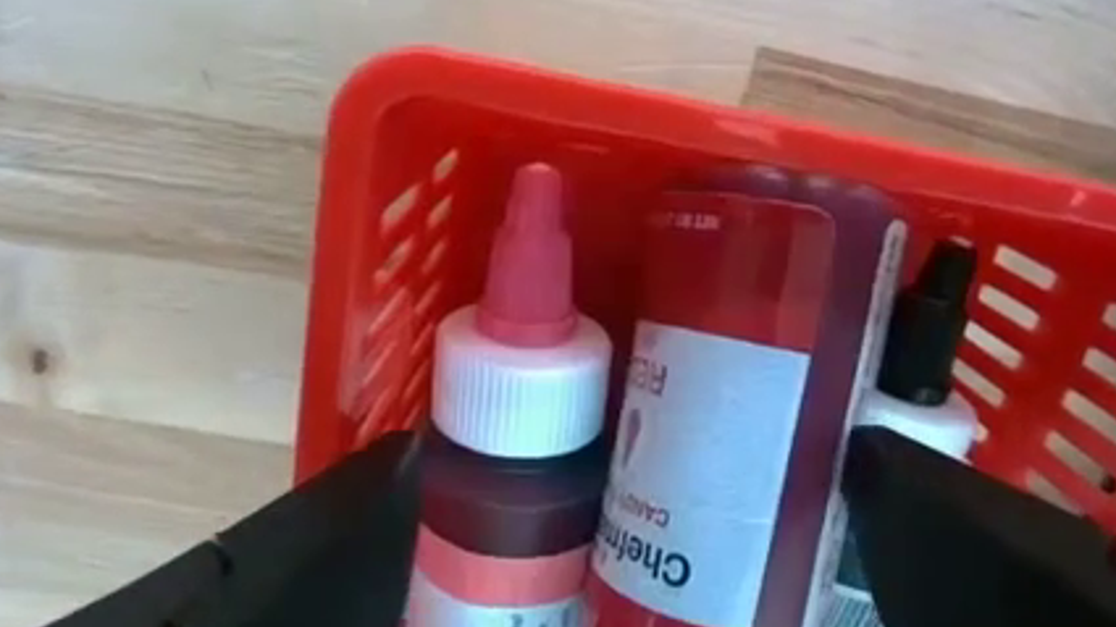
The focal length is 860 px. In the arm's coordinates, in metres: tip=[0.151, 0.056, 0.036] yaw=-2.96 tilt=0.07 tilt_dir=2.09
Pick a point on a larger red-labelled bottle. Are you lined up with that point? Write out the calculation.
Larger red-labelled bottle: pixel (723, 494)
Where the gripper would land: (659, 475)
Error right in the image ≈ 0.008 m
Error up in the image ≈ 0.000 m
Image right, in the arm's axes = (cos(yaw), sin(yaw)) = (cos(-2.96), sin(-2.96)) = (-0.984, -0.181)
Image up, in the arm's axes = (-sin(yaw), cos(yaw)) = (0.181, -0.984)
Move = error right · image right + error up · image up = 0.008 · (-0.984, -0.181) + 0.000 · (0.181, -0.984) = (-0.008, -0.001) m
New position = tip + move = (0.151, 0.056) + (-0.008, -0.001) = (0.143, 0.055) m
Length of the move = √((-0.008)² + (-0.001)²) = 0.008 m
Lined up (within 0.02 m)? 0.008 < 0.02, so yes
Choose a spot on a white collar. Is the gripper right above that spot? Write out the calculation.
White collar: pixel (521, 400)
Where the gripper would land: (659, 475)
Error right in the image ≈ -0.018 m
Error up in the image ≈ 0.008 m
Image right, in the arm's axes = (cos(yaw), sin(yaw)) = (cos(-2.96), sin(-2.96)) = (-0.984, -0.181)
Image up, in the arm's axes = (-sin(yaw), cos(yaw)) = (0.181, -0.984)
Move = error right · image right + error up · image up = -0.018 · (-0.984, -0.181) + 0.008 · (0.181, -0.984) = (0.019, -0.005) m
New position = tip + move = (0.151, 0.056) + (0.019, -0.005) = (0.170, 0.051) m
Length of the move = √(0.019² + (-0.005)²) = 0.01965 m
Lined up (within 0.02 m)? 0.01965 < 0.02, so yes
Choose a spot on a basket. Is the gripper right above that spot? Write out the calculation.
Basket: pixel (1104, 284)
Where the gripper would land: (659, 475)
Error right in the image ≈ 0.065 m
Error up in the image ≈ 0.018 m
Image right, in the arm's axes = (cos(yaw), sin(yaw)) = (cos(-2.96), sin(-2.96)) = (-0.984, -0.181)
Image up, in the arm's axes = (-sin(yaw), cos(yaw)) = (0.181, -0.984)
Move = error right · image right + error up · image up = 0.065 · (-0.984, -0.181) + 0.018 · (0.181, -0.984) = (-0.061, -0.029) m
New position = tip + move = (0.151, 0.056) + (-0.061, -0.029) = (0.090, 0.027) m
Length of the move = √((-0.061)² + (-0.029)²) = 0.068 m
Lined up (within 0.02 m)? 0.068 ≥ 0.02, so no
